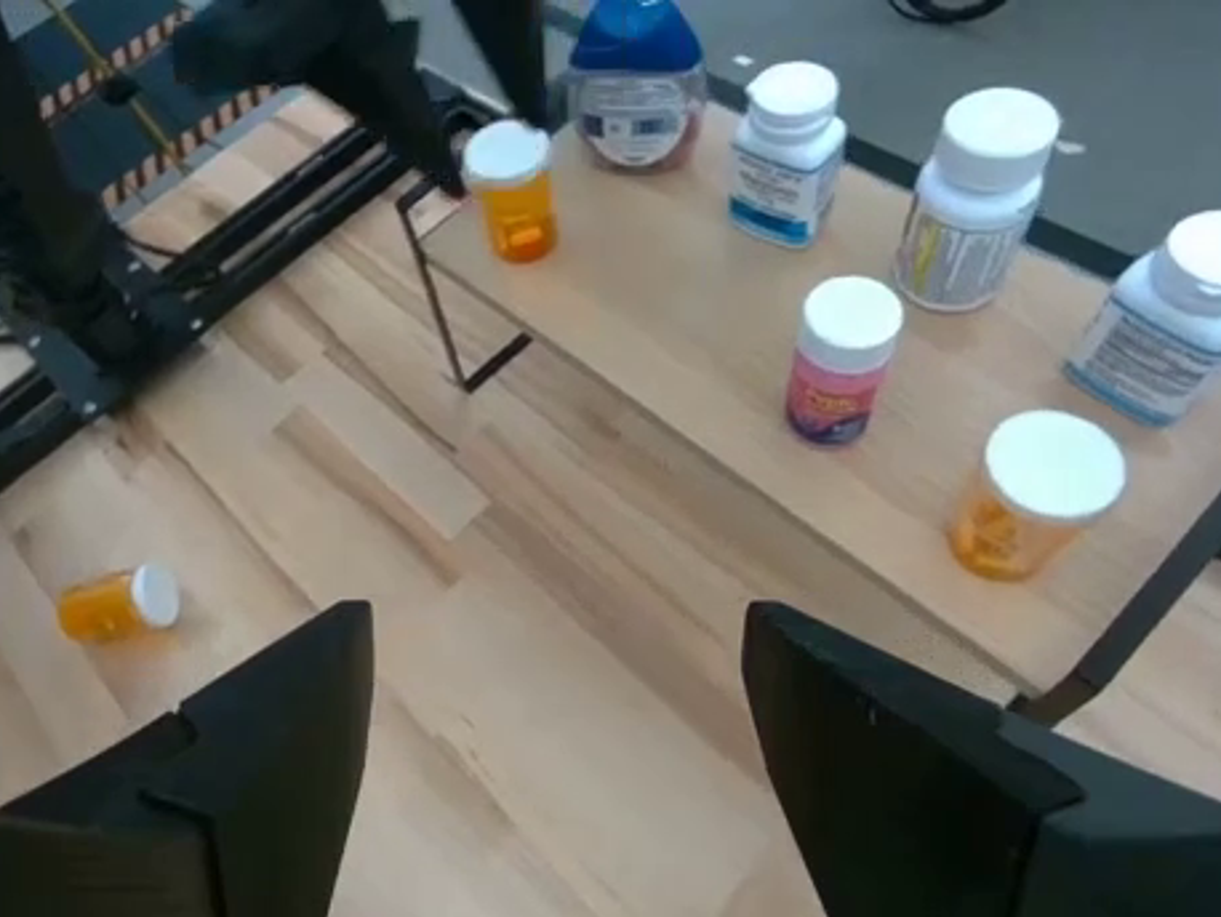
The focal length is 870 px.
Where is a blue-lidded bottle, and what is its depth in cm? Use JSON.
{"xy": [638, 75], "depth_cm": 45.7}
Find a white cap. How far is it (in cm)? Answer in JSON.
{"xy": [1001, 131], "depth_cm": 34.8}
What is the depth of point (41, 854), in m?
0.040
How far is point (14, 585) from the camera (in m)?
0.638
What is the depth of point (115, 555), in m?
0.635
